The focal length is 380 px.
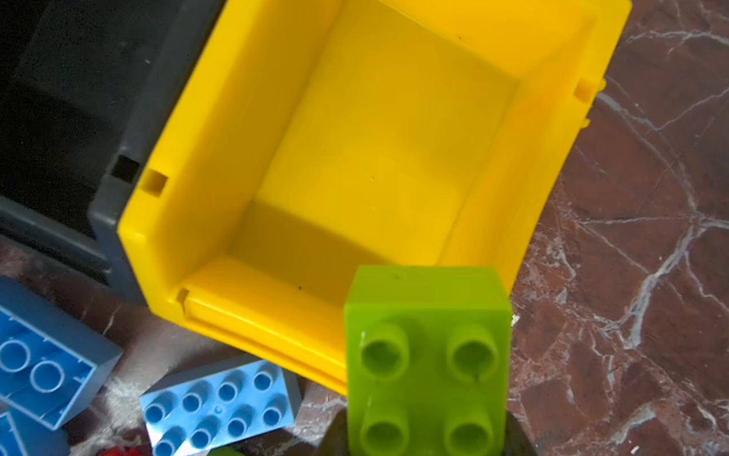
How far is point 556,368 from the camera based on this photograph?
0.208 metres

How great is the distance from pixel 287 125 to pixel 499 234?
0.396 feet

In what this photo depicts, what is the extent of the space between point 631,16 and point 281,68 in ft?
0.637

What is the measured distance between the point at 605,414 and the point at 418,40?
0.222 meters

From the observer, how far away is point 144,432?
222 millimetres

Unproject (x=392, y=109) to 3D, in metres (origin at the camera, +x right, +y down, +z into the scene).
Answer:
(0.016, -0.058, 0.200)

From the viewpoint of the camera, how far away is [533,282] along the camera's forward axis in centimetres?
20.6

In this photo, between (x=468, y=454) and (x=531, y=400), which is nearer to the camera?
(x=468, y=454)

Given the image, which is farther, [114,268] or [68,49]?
[68,49]

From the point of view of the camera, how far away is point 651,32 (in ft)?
0.633

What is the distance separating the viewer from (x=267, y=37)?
0.451 ft

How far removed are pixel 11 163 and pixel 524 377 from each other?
0.911 ft

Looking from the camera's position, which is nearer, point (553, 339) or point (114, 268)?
point (114, 268)

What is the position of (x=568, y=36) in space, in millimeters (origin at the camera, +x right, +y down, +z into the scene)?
(81, -71, 140)

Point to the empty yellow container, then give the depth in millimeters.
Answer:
(219, 112), 131 millimeters

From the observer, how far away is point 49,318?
7.99 inches

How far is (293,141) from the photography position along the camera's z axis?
0.202 metres

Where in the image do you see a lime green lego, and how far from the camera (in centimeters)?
(429, 366), 7.0 centimeters

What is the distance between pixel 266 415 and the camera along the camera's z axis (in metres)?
0.198
